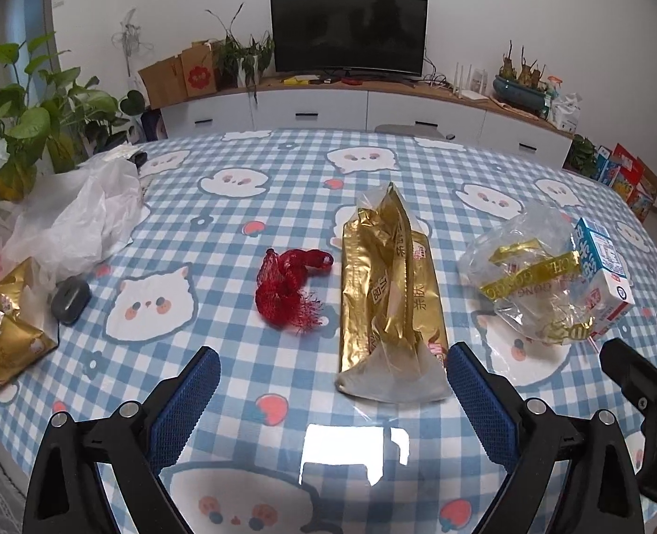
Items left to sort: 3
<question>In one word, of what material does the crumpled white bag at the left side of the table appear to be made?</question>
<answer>Plastic</answer>
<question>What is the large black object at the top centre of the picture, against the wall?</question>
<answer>It is a flat-screen television.</answer>
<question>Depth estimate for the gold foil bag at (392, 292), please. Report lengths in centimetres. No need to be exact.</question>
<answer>14cm</answer>
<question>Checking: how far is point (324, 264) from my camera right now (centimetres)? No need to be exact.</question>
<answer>25cm</answer>
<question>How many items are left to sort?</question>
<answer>There are 3 items left to sort.</answer>
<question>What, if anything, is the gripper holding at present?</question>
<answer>Nothing</answer>
